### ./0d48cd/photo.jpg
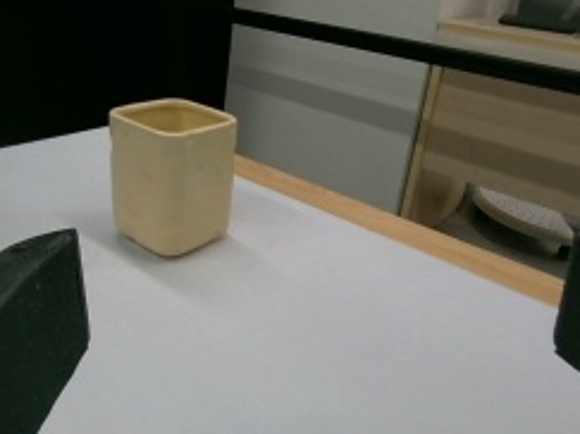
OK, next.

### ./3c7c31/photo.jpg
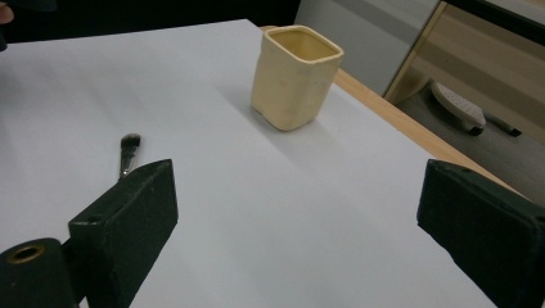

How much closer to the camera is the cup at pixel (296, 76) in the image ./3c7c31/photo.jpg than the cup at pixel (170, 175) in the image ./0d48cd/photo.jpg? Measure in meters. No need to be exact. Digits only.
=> 0.07
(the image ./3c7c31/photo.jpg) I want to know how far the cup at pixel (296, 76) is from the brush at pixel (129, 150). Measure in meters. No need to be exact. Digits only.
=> 0.20
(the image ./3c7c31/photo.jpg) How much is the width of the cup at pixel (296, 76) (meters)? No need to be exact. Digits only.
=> 0.10
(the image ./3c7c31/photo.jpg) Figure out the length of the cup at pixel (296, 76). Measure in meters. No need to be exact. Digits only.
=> 0.14
